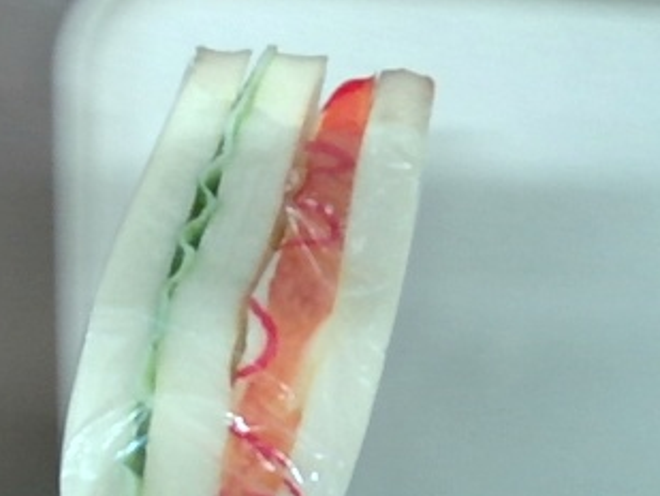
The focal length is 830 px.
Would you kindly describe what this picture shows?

A sandwich with green and red fillings, in clear wrapping, is seen close up against a pale, smooth surface with a rounded corner.

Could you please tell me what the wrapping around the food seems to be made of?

It seems to be made of clear, shiny plastic film.

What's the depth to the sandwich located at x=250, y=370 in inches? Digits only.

4.8

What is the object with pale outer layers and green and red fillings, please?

A wrapped sandwich

